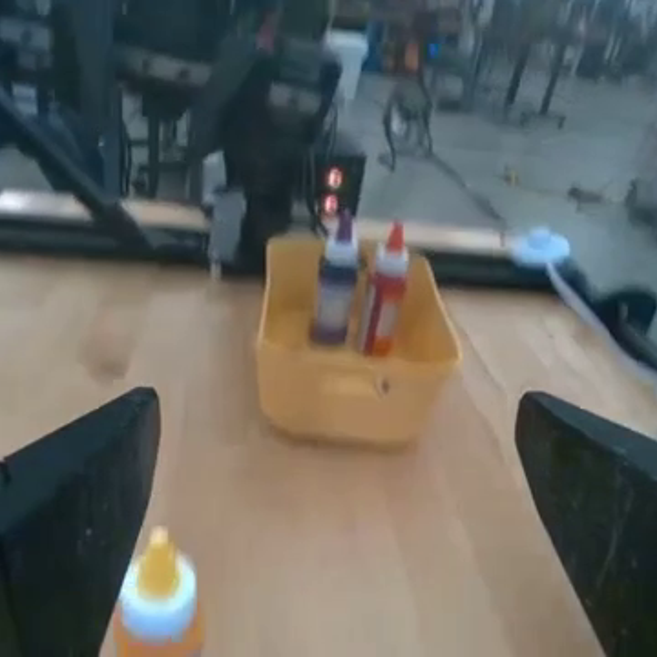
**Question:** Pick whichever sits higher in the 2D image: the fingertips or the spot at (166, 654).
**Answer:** the fingertips

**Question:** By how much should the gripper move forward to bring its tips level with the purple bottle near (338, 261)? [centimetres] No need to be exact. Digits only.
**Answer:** 37

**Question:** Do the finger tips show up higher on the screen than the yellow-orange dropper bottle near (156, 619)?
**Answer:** yes

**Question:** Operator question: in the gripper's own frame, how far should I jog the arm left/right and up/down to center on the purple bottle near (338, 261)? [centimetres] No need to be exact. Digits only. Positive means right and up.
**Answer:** 3, -6

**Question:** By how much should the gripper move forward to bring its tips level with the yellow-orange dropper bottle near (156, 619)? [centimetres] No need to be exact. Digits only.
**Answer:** 6

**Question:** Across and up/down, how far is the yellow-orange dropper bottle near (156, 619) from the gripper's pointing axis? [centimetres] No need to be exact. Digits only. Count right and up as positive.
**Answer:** -6, -11

